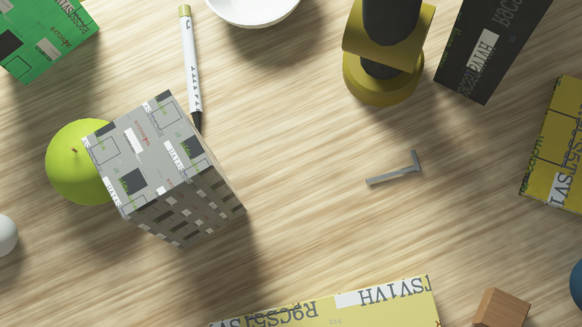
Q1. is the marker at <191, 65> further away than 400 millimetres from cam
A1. Yes

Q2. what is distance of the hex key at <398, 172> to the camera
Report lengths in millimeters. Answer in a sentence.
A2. The hex key at <398, 172> sits about 637 millimetres away.

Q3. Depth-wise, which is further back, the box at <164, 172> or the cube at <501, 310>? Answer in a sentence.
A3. I think the cube.

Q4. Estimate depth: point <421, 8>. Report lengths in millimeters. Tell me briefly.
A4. 550 millimetres from the camera.

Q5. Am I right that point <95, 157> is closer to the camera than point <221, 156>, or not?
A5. Yes

